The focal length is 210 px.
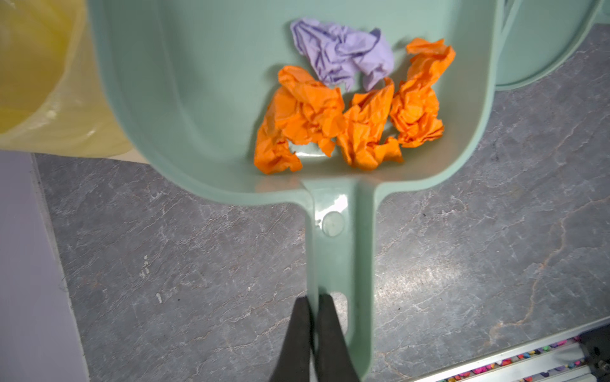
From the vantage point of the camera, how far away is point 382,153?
4.12 inches

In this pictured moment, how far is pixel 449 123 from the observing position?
0.11 m

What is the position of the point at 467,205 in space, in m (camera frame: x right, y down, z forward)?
(0.238, 0.024, 0.323)

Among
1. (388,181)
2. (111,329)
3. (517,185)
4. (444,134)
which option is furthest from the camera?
(111,329)

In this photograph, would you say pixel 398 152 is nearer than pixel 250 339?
Yes

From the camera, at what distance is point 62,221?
0.40m

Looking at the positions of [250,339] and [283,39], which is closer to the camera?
[283,39]

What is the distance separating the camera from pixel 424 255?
326mm

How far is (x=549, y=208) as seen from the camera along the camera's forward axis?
0.31 metres

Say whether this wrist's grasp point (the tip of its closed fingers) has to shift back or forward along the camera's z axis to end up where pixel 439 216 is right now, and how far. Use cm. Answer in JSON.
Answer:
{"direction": "forward", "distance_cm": 23.2}

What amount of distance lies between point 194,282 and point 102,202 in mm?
221

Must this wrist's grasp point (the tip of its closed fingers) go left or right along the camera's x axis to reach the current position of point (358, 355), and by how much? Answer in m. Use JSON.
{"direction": "right", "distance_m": 0.022}

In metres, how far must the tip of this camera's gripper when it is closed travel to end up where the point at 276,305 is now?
0.29

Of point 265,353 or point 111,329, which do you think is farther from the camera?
point 111,329

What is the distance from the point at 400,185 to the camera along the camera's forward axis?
3.35 inches

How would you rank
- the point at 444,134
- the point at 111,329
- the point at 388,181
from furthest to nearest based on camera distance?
the point at 111,329 → the point at 444,134 → the point at 388,181

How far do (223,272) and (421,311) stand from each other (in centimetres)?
31.6

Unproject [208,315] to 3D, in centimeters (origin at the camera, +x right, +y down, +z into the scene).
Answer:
(-16.8, 19.9, 35.8)

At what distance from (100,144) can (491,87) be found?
205 millimetres

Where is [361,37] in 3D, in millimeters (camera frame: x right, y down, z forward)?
(23, -62, 95)

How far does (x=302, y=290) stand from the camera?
343 mm

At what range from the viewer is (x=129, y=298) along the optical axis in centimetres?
37.5

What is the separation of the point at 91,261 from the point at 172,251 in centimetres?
15.9

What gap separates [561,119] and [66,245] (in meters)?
0.84

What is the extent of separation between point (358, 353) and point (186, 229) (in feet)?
1.18

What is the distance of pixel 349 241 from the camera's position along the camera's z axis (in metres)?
0.09

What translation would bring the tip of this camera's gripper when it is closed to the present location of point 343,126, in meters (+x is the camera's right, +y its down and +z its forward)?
(0.016, -0.077, 0.002)
